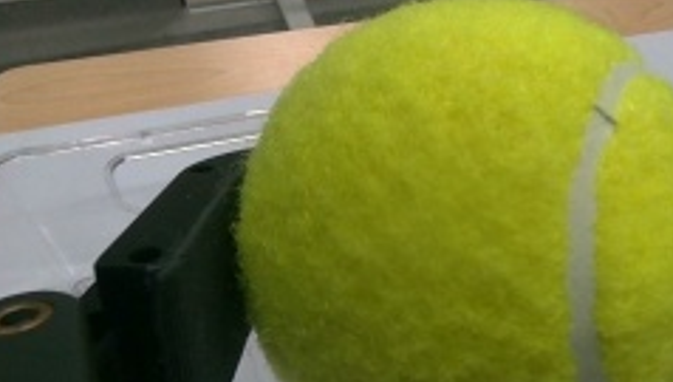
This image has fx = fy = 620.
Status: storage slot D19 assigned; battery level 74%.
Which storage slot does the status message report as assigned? D19
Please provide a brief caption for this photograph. Close-up of a tennis ball
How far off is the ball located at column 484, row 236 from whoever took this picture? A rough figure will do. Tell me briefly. Estimated at 0.07 meters.
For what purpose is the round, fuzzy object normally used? It is normally used for playing tennis.
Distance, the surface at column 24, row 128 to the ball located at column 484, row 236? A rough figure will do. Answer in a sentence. That's roughly 0.41 meters.
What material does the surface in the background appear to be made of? Light-coloured wood
